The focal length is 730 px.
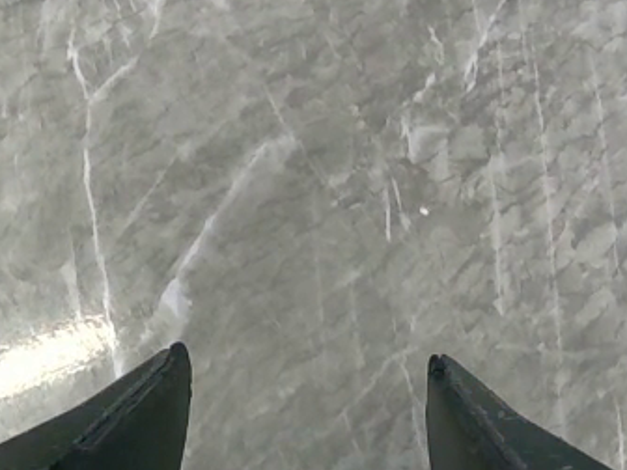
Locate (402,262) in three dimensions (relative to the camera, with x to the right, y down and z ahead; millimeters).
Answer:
(41, 13, 333)

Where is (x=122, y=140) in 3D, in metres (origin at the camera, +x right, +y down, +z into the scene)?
(-0.082, -0.040, 0.321)

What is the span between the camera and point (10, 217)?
305 millimetres

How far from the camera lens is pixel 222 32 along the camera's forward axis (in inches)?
13.44

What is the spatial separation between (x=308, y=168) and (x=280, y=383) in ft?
0.32

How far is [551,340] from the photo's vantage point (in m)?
0.34

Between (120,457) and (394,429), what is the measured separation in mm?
228

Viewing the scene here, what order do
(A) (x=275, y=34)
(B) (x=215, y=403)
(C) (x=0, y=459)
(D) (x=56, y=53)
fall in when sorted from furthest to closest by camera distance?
(A) (x=275, y=34) > (D) (x=56, y=53) > (B) (x=215, y=403) > (C) (x=0, y=459)

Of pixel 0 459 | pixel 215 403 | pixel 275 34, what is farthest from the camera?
pixel 275 34

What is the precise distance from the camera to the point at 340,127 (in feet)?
1.12

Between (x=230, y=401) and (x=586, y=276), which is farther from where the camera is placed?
(x=586, y=276)

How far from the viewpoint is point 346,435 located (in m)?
0.31

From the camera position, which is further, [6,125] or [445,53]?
[445,53]

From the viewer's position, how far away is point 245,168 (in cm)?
32.9

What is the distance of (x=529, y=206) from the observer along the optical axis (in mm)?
352

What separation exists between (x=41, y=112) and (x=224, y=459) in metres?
0.17

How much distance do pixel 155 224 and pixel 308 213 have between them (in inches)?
2.64

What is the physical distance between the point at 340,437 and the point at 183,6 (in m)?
0.21

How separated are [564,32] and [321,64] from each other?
131 millimetres

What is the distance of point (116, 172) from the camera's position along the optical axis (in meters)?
0.32

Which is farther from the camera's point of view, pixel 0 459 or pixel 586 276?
pixel 586 276

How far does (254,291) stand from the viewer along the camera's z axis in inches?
12.49

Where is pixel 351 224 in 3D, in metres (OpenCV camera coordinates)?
(0.018, -0.004, 0.333)
